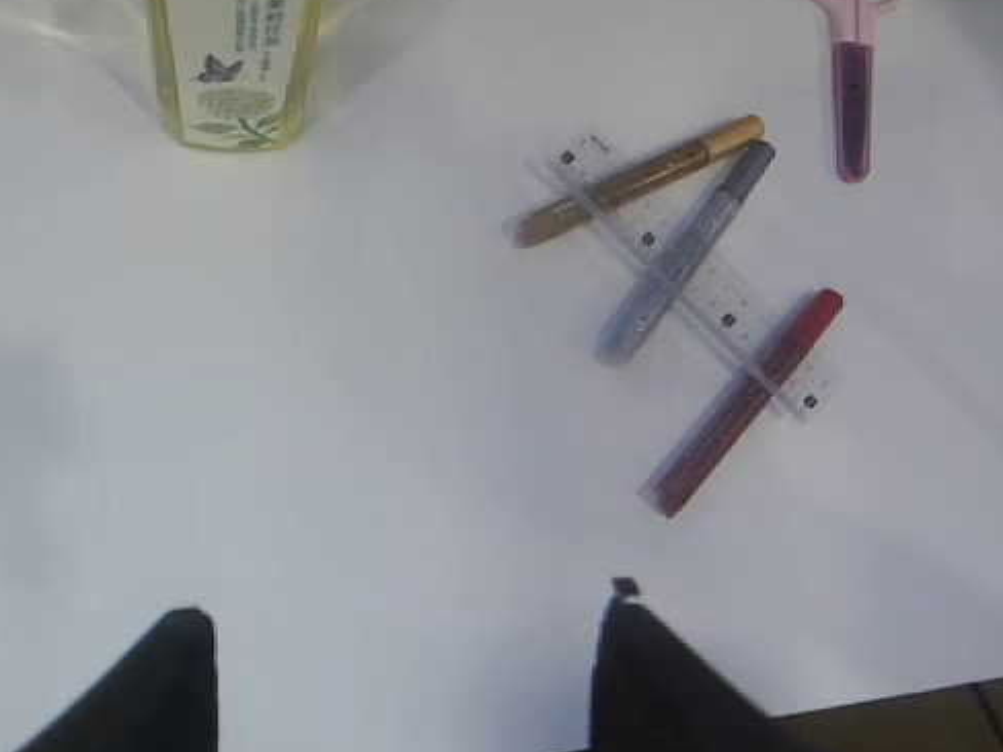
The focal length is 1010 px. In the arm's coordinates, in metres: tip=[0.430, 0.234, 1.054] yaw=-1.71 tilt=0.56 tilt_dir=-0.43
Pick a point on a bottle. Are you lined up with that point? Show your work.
Bottle: at (233, 15)
Spot straight below the gripper: (264, 609)
Offset right in the image: about -0.021 m
Offset up in the image: about 0.187 m
Image right, in the arm's axes = (cos(yaw), sin(yaw)) = (cos(-1.71), sin(-1.71)) = (-0.139, -0.990)
Image up, in the arm's axes = (-sin(yaw), cos(yaw)) = (0.990, -0.139)
Move = offset right * image right + offset up * image up = -0.021 * (-0.139, -0.990) + 0.187 * (0.990, -0.139) = (0.188, -0.005) m
Goal = tip + move = (0.430, 0.234) + (0.188, -0.005) = (0.618, 0.229) m
Length of the move = sqrt(0.188^2 + (-0.005)^2) = 0.188 m
Lined up (within 0.02 m)? 0.188 >= 0.02, so no
